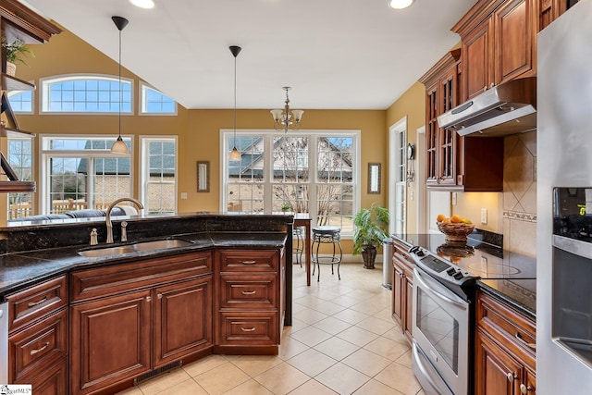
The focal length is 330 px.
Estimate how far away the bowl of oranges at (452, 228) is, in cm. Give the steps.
Edge pixels: (437, 227), (474, 227)
Physical span ≈ 28.7 cm
Span in the image = 474 − 437 = 37 px
Depth = focal length × physical span / span in the image = 330 × 28.7 / 37 = 256.0 cm
